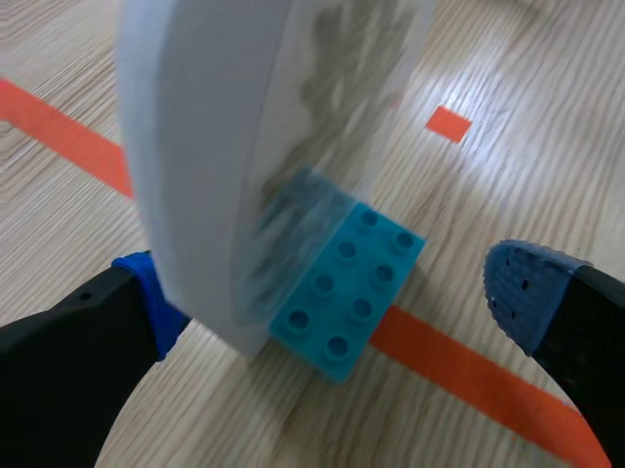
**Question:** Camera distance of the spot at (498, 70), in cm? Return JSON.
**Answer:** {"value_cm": 22.2}

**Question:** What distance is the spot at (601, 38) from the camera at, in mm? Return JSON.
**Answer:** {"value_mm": 236}

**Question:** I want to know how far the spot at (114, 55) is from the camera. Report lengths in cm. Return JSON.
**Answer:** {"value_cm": 22.3}

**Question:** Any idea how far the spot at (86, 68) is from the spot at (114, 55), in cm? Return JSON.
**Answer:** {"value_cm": 1.8}

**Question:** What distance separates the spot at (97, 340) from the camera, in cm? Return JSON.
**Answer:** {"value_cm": 7.7}

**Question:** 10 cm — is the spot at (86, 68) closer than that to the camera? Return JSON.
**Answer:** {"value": false}

